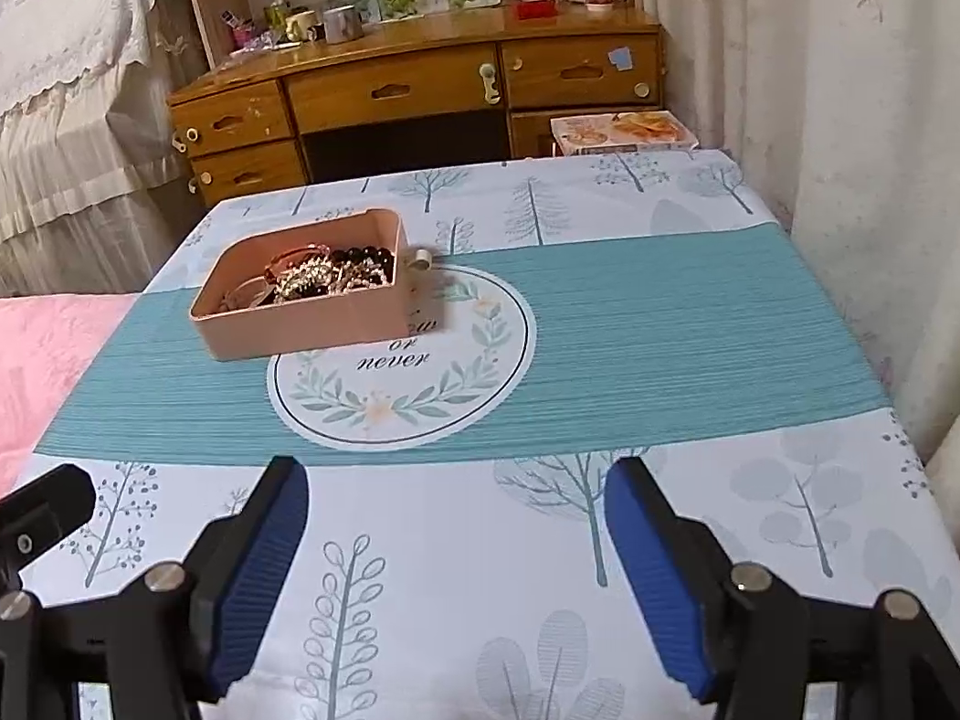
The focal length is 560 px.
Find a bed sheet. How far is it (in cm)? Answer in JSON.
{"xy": [456, 693], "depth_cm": 21.3}
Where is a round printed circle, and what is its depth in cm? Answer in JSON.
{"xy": [385, 397], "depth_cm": 37.5}
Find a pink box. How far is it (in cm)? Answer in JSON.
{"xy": [374, 313], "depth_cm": 40.9}
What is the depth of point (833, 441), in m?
0.28
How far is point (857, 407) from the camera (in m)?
0.29
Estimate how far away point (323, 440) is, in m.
0.35
